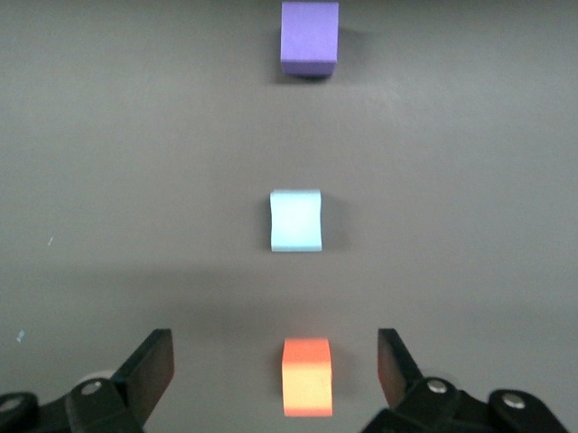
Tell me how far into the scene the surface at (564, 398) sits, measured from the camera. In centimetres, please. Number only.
48.0
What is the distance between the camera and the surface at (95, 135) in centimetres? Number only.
45.3
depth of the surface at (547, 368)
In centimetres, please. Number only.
47.5
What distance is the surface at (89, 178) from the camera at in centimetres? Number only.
46.1
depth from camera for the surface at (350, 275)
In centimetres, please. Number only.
46.7
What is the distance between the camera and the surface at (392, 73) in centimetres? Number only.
42.9
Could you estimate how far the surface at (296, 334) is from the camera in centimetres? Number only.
48.2
